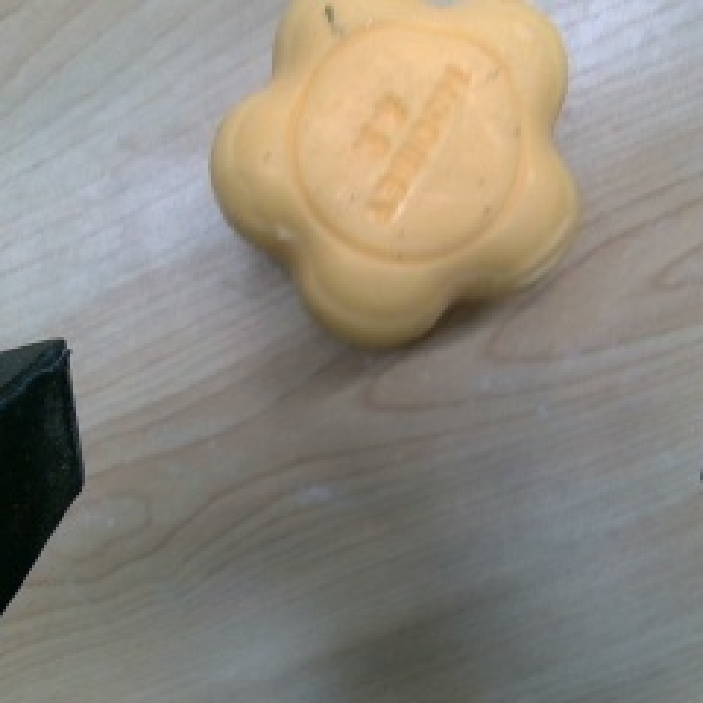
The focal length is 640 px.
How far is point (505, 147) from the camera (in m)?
0.100
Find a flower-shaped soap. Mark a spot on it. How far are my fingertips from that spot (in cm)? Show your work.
Where the fingertips would meet: pixel (382, 363), depth ≈ 11.2 cm
Flower-shaped soap: pixel (391, 180), depth ≈ 10.0 cm
Ahead = object depth - fingertip depth = 10.0 - 11.2 = -1.2 cm
Right of the fingertips ≈ 0.0 cm
Down from the fingertips ≈ -2.9 cm
Distance = √(ahead² + right² + down²) = √((-1.2)² + 0.0² + (-2.9)²) = 3.1 cm
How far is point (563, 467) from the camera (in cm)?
13.8
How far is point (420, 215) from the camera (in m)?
0.101
